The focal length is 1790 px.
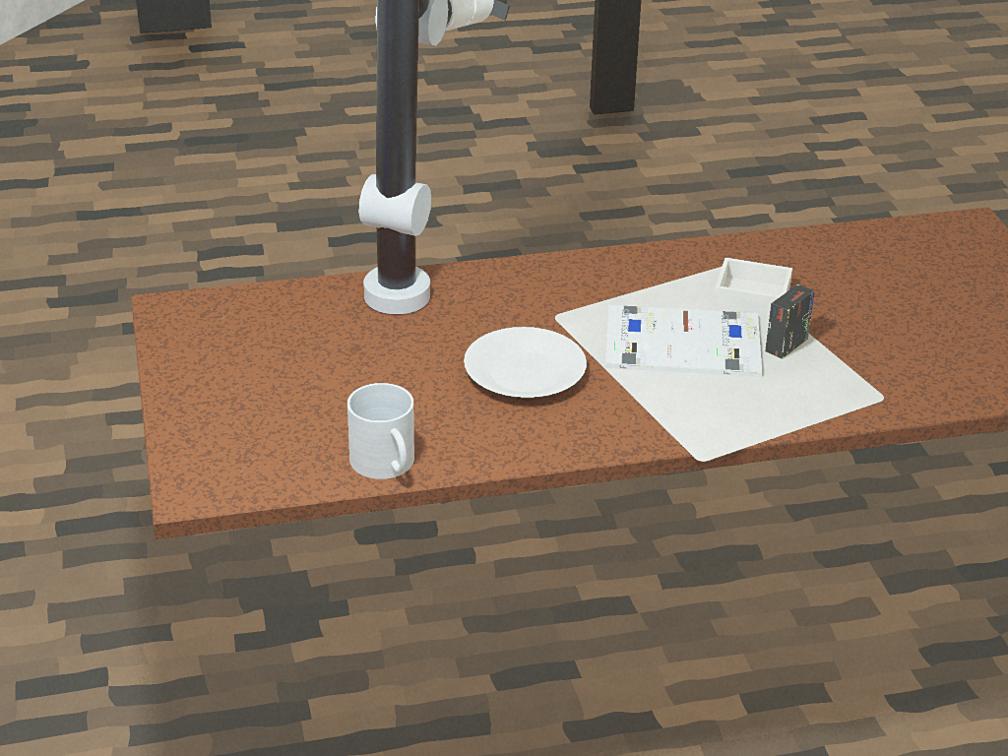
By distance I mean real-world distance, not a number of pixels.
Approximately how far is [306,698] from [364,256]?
4.843 ft

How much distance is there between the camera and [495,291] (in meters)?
2.840

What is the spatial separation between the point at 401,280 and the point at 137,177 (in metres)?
2.072

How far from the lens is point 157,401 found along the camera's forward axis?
2588 mm

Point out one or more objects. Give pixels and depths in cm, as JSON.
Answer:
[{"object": "mug", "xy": [381, 430], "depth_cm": 240.3}, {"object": "box", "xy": [789, 321], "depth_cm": 266.7}]

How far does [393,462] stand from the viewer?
7.995 feet

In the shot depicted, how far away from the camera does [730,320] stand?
9.079 feet

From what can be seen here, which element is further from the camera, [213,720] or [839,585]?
[839,585]

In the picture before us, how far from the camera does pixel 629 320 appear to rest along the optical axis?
2.762m

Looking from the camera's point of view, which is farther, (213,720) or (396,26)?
(213,720)

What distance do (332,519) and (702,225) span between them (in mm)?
1429

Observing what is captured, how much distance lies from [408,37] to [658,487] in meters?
1.376

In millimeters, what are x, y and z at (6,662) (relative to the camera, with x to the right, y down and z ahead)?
(-892, 511, 3207)

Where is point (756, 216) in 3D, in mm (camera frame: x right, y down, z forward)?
(640, -411, 4540)

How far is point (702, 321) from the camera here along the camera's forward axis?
2764mm

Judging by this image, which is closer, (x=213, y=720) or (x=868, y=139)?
(x=213, y=720)

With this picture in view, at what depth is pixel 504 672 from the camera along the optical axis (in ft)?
10.528

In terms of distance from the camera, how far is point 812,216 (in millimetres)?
4545
